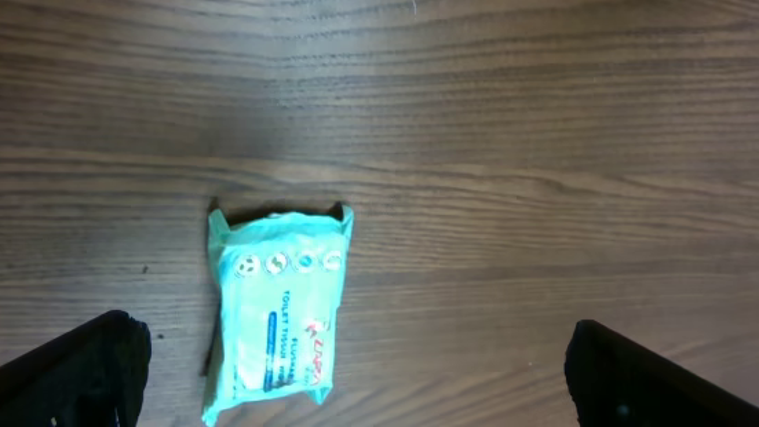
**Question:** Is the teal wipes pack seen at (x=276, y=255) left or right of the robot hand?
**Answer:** left

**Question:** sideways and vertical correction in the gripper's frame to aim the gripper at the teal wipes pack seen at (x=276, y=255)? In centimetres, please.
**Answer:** left by 3.9 cm and down by 6.5 cm

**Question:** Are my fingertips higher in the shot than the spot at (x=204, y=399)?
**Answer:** yes

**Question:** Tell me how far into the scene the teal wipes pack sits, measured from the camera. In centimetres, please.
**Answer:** 23.2 cm

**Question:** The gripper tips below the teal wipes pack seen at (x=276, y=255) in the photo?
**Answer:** yes

